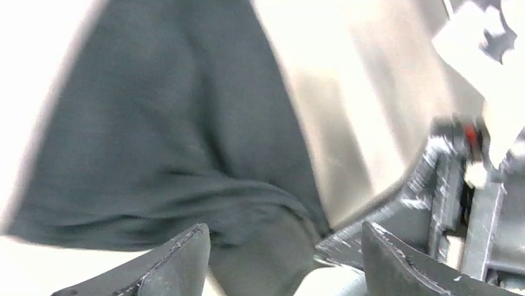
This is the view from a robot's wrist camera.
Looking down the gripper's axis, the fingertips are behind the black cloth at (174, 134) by 71 mm.
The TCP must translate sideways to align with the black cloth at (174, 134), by 65 mm to the left.
